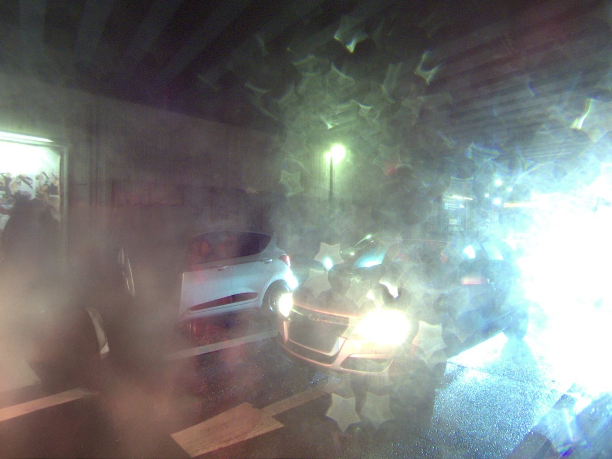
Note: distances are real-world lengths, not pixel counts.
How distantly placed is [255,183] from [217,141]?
2.02 metres

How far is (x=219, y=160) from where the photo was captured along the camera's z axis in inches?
500

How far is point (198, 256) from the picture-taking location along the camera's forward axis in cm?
541

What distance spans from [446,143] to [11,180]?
16.5 m

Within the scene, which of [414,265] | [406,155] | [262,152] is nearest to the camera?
[414,265]

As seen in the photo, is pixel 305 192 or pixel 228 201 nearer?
pixel 228 201

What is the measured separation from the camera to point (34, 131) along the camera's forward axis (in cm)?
892

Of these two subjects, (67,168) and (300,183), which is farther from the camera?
(300,183)

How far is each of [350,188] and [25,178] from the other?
1259cm

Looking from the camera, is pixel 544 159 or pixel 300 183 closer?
pixel 300 183

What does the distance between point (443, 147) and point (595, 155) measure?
8.48 m

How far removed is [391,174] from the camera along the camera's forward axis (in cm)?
2014

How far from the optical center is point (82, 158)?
969 centimetres

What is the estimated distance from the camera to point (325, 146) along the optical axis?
1638cm

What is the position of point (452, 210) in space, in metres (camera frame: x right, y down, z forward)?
(9.43, -1.21, 25.02)

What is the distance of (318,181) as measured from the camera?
635 inches

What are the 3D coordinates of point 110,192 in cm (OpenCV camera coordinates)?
(-540, -99, 1021)

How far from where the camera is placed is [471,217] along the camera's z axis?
27321 millimetres

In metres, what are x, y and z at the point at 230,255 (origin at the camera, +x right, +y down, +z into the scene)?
(-1.16, 0.39, 5.78)

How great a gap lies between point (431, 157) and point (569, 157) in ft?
23.7

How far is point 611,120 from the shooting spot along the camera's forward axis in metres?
14.1

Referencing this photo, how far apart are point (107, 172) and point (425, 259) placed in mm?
8750

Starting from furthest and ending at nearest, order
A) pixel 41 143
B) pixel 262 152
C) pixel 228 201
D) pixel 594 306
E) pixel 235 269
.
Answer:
pixel 262 152
pixel 228 201
pixel 41 143
pixel 594 306
pixel 235 269
